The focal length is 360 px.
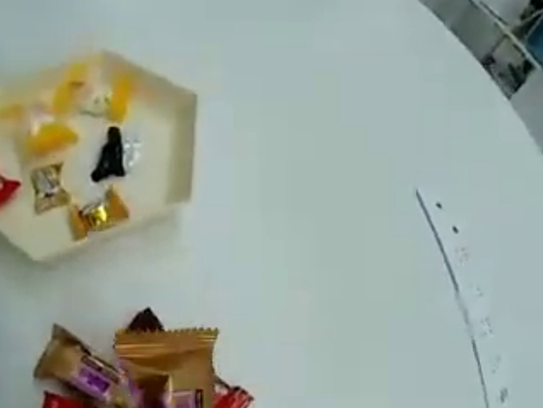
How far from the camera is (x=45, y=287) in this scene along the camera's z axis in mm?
213

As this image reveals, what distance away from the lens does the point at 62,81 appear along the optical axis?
293 millimetres

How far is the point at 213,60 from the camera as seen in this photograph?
15.92 inches

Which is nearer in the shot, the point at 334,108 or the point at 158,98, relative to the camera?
the point at 158,98

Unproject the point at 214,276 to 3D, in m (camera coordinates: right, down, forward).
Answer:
(-0.042, 0.054, 0.264)

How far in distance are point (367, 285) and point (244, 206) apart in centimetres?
12.9

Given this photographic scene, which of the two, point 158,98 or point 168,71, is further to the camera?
point 168,71

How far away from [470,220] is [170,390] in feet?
1.433

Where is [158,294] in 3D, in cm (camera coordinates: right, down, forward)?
(-7.9, 6.3, 24.1)

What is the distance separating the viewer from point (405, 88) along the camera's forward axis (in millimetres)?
540

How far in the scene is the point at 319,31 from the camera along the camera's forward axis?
1.780ft

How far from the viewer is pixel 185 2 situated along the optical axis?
18.57 inches

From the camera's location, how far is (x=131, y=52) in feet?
1.221

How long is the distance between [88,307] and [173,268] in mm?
69

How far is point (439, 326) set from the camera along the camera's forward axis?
0.320 m

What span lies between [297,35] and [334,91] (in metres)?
0.128

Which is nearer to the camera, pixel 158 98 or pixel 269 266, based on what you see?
pixel 269 266
